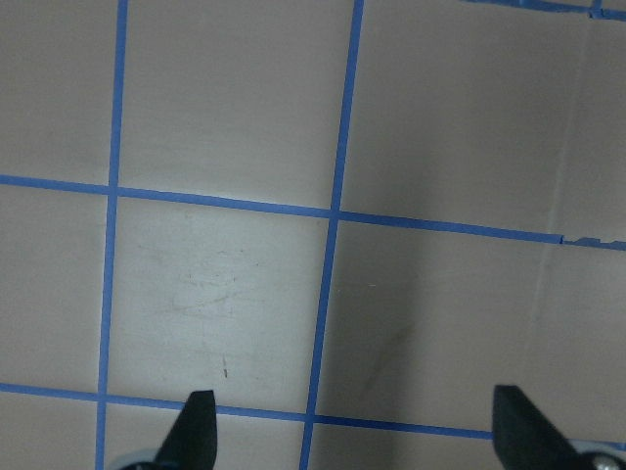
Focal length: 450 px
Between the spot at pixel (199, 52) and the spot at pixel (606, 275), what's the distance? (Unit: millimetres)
Around 505 mm.
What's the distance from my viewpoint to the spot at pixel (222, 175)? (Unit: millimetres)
486 mm.
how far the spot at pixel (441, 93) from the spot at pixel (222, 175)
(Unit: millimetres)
Estimated: 247 mm.
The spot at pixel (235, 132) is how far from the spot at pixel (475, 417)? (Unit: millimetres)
Just about 423 mm.
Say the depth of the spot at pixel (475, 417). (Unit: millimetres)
Maybe 527 mm.
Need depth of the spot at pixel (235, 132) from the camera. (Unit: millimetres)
Depth: 479 mm.
